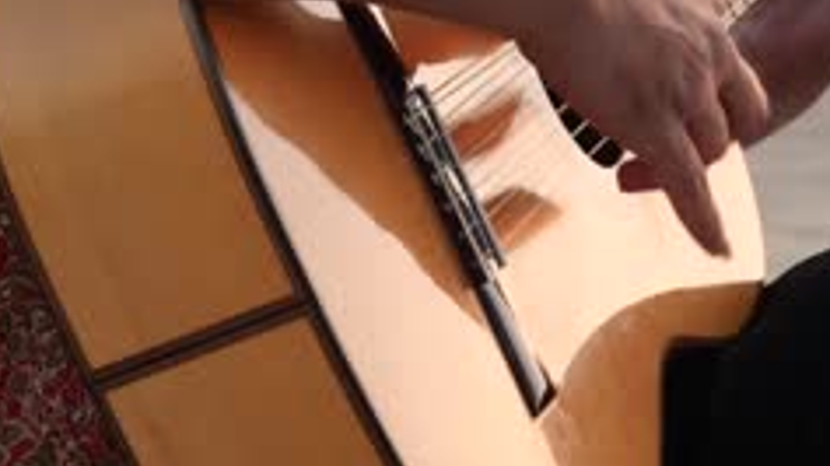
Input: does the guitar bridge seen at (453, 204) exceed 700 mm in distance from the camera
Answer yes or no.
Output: yes
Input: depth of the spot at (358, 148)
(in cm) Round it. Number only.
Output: 159
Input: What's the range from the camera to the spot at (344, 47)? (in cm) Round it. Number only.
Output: 160
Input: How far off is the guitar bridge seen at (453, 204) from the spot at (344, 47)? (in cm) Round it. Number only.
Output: 8
